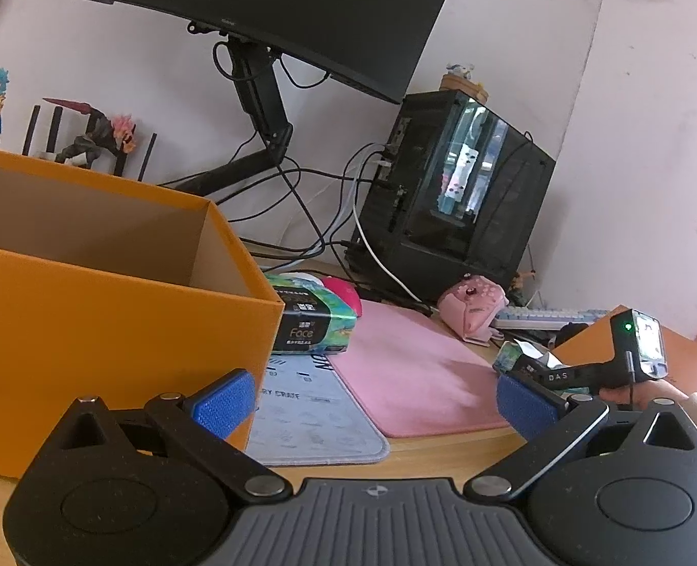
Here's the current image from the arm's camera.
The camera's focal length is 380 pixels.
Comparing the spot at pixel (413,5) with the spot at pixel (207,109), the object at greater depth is the spot at pixel (207,109).
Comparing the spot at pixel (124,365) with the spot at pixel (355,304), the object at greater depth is the spot at pixel (355,304).
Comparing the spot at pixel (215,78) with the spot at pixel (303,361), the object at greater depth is the spot at pixel (215,78).
